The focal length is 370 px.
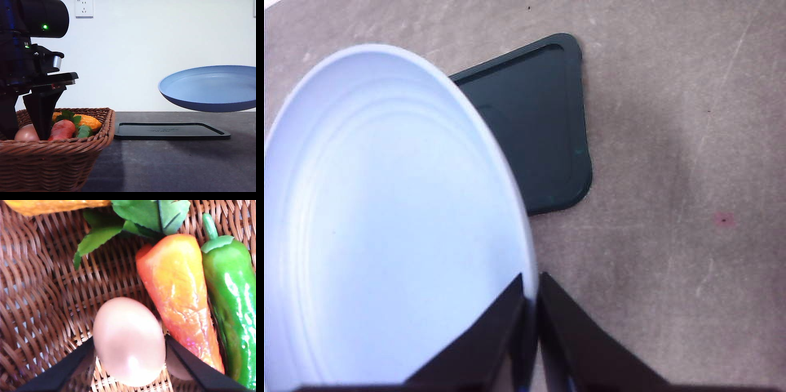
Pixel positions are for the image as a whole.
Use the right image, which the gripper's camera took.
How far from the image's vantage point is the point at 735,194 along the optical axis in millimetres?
221

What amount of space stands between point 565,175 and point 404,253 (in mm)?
133

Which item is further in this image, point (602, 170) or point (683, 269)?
point (602, 170)

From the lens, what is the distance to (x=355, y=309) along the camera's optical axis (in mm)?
195

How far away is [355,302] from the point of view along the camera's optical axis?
0.196m

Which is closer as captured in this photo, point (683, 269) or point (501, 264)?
point (501, 264)

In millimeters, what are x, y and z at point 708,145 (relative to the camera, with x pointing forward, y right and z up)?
(239, 114, 32)

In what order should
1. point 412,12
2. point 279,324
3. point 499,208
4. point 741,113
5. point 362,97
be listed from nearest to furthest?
point 499,208 < point 362,97 < point 279,324 < point 741,113 < point 412,12

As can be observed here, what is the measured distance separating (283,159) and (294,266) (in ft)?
0.201

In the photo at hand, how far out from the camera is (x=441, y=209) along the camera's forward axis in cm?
16.1

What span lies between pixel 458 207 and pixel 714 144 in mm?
174

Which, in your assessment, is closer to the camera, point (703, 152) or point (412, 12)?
point (703, 152)

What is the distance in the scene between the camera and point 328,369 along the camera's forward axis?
19.4cm

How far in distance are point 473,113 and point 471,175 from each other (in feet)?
0.129

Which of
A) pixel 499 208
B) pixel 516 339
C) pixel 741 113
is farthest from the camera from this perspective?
pixel 741 113

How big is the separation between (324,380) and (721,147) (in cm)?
26.4

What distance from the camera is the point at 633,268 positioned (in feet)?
0.758

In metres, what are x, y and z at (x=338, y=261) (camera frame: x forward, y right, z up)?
(0.203, -0.106, -0.036)

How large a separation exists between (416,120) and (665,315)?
0.171 meters

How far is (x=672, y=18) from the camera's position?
0.290 meters

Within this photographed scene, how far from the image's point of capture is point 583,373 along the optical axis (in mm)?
68

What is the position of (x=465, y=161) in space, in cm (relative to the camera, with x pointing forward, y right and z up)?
(14.8, -2.7, 1.3)

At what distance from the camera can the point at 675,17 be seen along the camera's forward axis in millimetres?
289
